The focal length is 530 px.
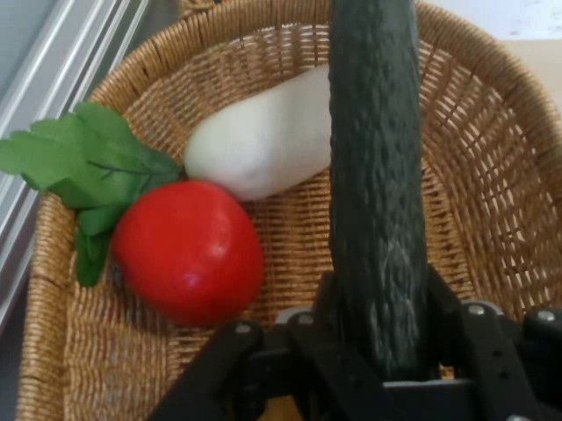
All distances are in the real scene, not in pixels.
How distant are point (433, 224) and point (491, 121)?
6.6 centimetres

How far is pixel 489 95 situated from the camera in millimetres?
287

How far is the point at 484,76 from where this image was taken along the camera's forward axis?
28.7 cm

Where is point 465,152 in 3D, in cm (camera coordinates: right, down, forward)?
(10.6, -3.3, 30.6)

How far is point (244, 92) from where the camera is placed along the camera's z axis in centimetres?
33.7

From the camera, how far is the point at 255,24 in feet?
1.04

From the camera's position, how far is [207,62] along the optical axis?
1.056 ft

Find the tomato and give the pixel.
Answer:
(186, 252)

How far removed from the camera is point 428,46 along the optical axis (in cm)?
30.6

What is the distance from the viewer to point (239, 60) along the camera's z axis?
1.075ft

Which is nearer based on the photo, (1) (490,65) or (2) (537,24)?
(1) (490,65)

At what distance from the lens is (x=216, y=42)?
12.48 inches

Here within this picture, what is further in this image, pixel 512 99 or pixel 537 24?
pixel 537 24

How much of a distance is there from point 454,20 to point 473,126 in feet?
0.19

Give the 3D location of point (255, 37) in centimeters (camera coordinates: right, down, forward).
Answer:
(-1.6, -10.5, 32.4)

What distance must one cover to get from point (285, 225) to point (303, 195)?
0.075ft

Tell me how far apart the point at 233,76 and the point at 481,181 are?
160 mm
